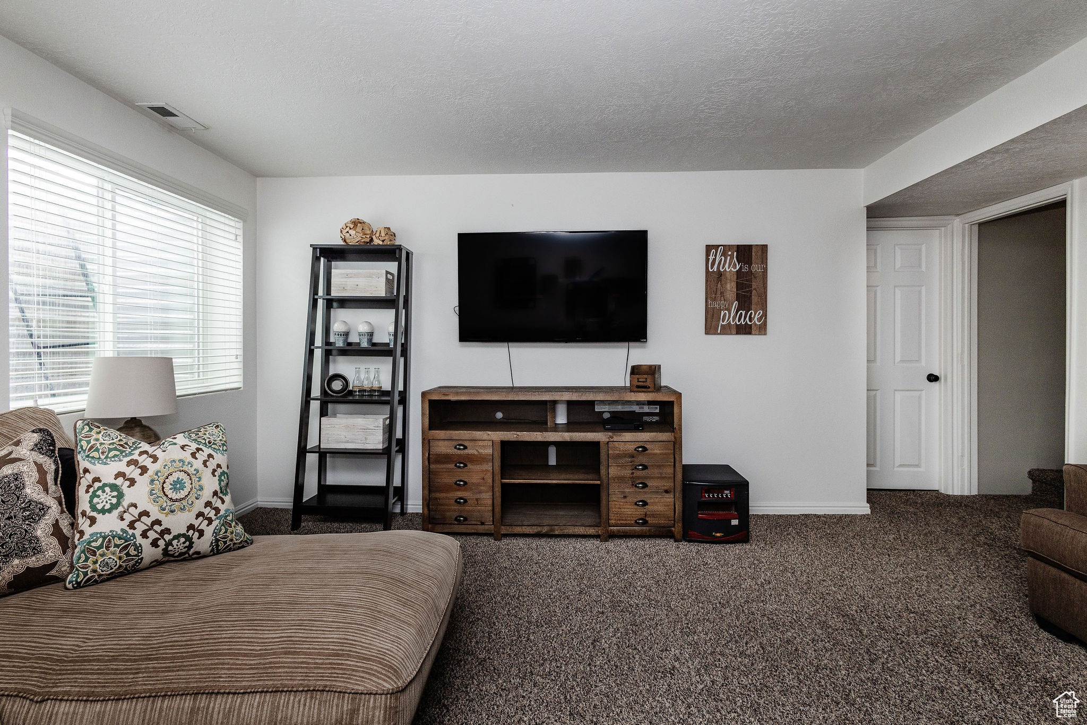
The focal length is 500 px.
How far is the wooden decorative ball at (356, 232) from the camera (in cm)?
323.2
